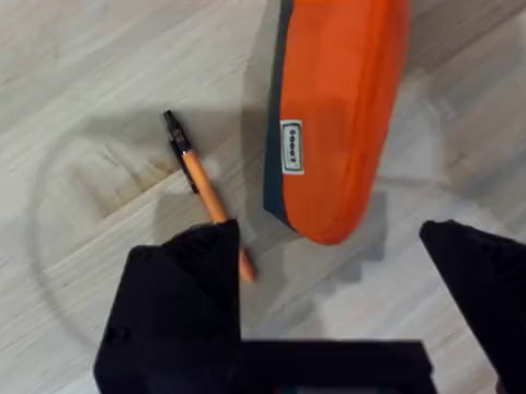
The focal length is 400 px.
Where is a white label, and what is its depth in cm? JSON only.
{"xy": [292, 126], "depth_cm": 26.8}
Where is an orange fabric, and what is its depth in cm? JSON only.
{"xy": [347, 33], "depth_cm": 22.5}
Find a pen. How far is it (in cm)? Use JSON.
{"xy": [192, 167], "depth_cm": 29.7}
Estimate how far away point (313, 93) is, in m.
0.245
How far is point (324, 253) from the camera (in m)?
0.326
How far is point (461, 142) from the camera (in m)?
0.335
